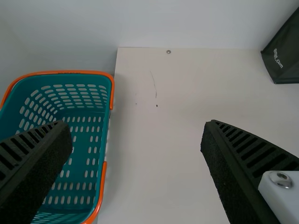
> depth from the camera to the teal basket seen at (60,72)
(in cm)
51.0 cm.
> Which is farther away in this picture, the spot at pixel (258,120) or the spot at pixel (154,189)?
The spot at pixel (258,120).
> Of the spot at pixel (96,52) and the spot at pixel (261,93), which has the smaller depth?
The spot at pixel (261,93).
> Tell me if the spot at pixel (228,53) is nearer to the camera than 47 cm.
No.
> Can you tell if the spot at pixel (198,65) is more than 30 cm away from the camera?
Yes.
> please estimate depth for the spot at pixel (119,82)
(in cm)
54.0 cm.
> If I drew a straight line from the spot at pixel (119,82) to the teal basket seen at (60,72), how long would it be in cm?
16.6 cm.
